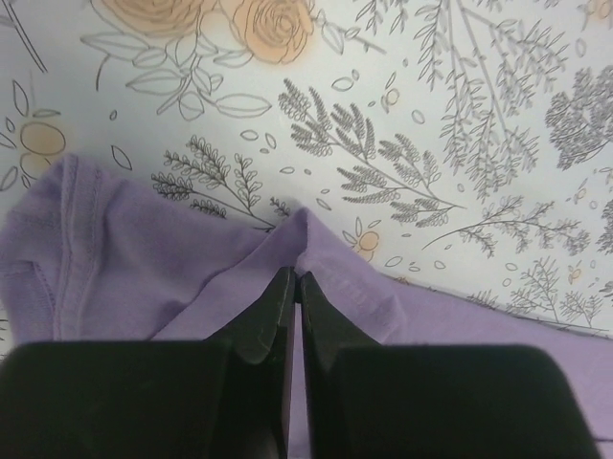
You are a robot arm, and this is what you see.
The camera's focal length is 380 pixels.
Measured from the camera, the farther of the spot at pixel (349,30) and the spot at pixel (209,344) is the spot at pixel (349,30).
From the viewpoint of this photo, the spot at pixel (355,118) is 0.16 m away.
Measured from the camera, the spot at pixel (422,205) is 0.19 m away.
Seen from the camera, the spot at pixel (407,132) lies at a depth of 0.17 m.
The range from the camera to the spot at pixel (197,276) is 0.16 m.
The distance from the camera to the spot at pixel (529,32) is 0.16 m.
